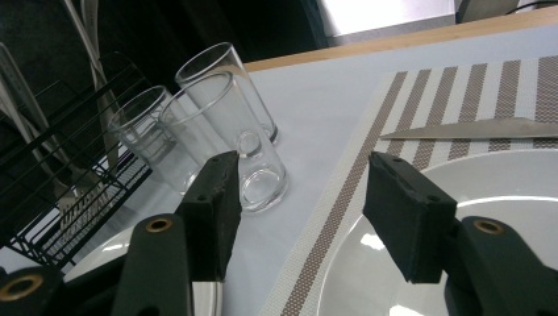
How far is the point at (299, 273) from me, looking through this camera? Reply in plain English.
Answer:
The point at (299, 273) has a depth from the camera of 0.194 metres.
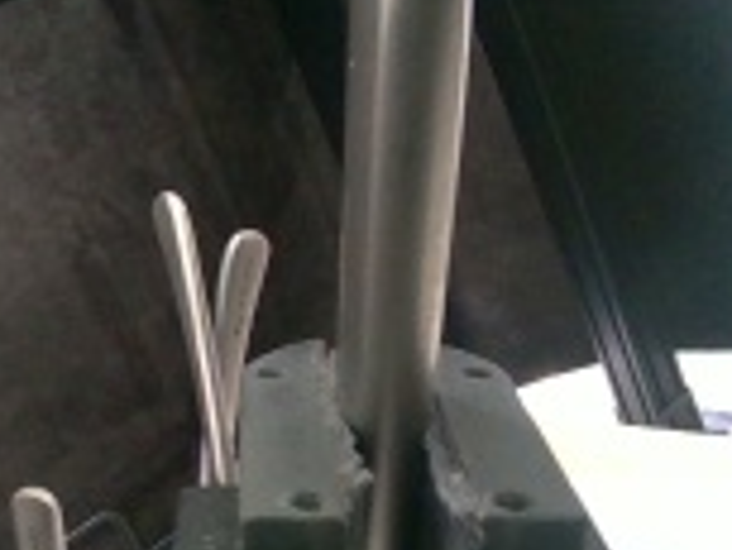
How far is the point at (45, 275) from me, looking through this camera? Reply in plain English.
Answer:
The point at (45, 275) has a depth from the camera of 1.194 metres.
